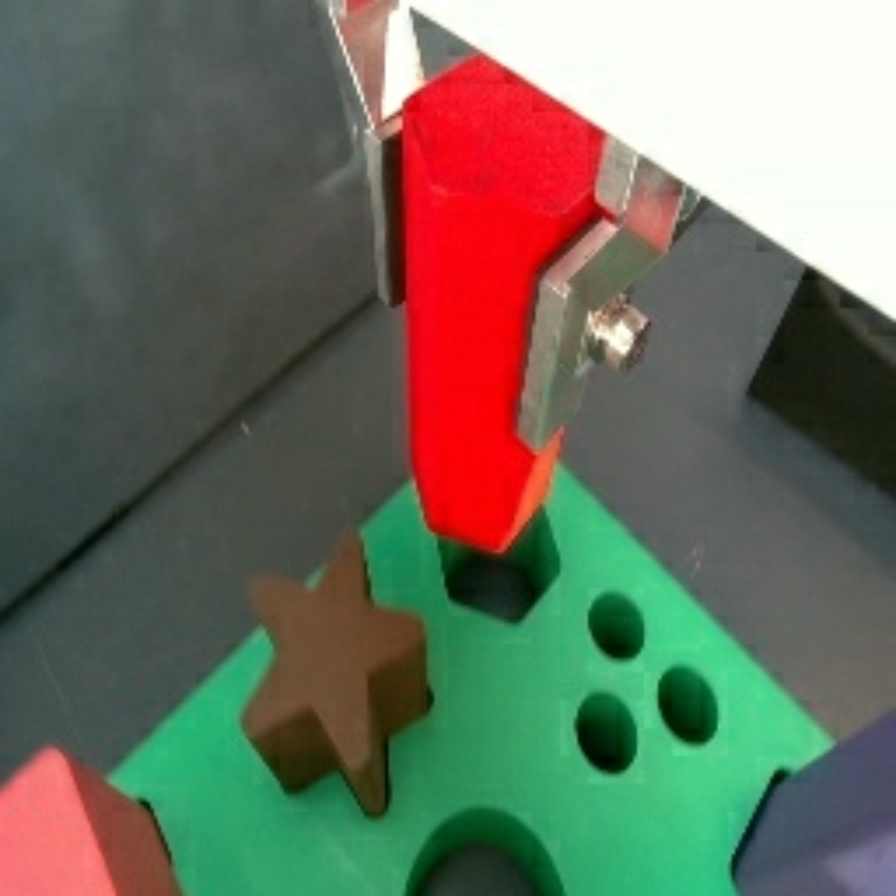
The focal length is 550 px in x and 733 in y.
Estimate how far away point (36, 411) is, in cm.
27.1
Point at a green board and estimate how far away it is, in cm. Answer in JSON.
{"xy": [610, 736], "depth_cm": 21.3}
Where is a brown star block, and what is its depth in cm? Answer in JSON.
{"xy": [348, 677], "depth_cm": 15.3}
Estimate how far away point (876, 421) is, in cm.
28.5
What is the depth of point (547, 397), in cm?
12.1
